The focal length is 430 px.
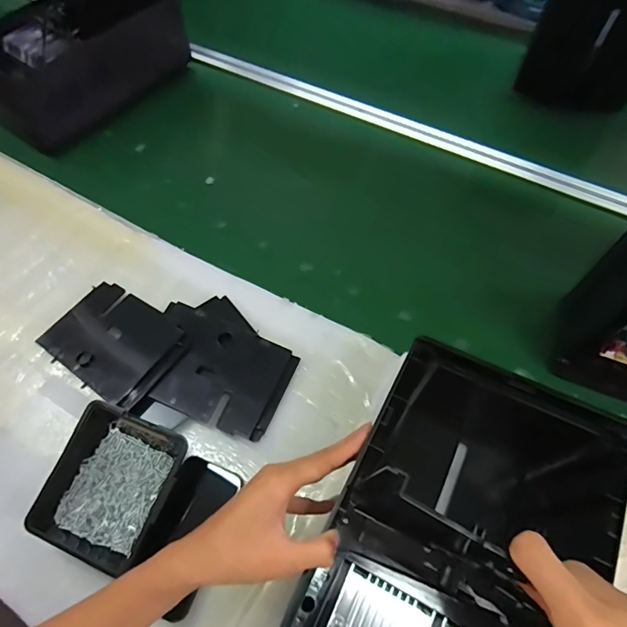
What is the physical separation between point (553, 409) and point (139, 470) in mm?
416

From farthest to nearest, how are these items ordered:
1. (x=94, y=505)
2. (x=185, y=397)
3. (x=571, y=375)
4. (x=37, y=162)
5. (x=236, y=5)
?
(x=236, y=5) → (x=37, y=162) → (x=571, y=375) → (x=185, y=397) → (x=94, y=505)

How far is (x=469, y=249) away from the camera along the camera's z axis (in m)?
0.756

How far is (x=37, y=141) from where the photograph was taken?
2.526ft

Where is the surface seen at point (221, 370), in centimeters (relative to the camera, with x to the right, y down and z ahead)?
(-11.2, 7.1, 52.0)

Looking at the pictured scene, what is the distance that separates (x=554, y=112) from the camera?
3.100 ft

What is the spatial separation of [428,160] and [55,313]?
70.2 cm

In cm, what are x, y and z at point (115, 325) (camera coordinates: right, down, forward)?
(-26.0, 1.7, 55.3)

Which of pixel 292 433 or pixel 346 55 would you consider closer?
pixel 292 433

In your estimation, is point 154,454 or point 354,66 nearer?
point 154,454

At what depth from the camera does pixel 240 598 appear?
407 millimetres

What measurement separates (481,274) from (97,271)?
0.589 metres

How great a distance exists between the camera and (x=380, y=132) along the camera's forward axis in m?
0.886

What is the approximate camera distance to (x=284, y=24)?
4.074ft

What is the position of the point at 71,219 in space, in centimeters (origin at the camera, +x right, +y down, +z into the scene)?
(-38.4, -14.7, 67.5)

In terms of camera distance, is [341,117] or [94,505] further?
[341,117]

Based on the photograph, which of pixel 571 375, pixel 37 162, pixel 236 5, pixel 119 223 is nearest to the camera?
pixel 571 375

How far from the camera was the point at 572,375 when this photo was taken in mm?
555

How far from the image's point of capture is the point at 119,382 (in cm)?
49.9

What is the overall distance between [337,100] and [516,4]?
531 millimetres

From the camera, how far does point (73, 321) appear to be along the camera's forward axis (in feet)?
1.866

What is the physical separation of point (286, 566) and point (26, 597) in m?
0.329

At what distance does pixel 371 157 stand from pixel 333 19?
626 millimetres
